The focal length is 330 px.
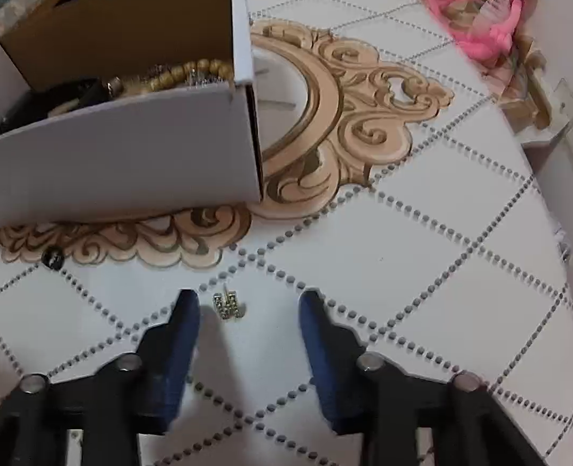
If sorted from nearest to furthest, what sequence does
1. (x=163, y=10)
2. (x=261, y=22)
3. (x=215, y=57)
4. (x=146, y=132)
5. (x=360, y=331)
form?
(x=146, y=132) → (x=360, y=331) → (x=163, y=10) → (x=215, y=57) → (x=261, y=22)

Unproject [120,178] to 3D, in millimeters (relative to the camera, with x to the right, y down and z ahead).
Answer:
(-66, -22, 119)

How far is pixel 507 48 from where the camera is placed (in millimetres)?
420

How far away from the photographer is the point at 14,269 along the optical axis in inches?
5.29

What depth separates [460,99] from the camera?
0.598ft

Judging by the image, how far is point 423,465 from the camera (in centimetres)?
10.2

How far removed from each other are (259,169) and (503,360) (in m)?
0.14

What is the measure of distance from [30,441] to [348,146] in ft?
0.57

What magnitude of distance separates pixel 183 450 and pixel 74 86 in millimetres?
220

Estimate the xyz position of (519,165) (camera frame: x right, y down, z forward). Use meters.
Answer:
(0.145, -0.038, 0.161)

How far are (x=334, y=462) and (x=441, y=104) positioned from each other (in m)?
0.20

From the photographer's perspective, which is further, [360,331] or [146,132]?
[360,331]

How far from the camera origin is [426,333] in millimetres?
126

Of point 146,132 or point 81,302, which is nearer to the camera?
point 146,132

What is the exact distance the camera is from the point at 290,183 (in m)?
0.16

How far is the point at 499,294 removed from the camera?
0.13 meters

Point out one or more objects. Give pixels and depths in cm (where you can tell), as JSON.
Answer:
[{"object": "small gold earring", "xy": [228, 306], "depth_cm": 13.0}, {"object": "pink plush toy", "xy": [496, 8]}, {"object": "white cardboard box", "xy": [123, 162], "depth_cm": 11.0}, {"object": "small dark ring", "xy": [53, 256]}]

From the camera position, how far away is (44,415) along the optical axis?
0.05m
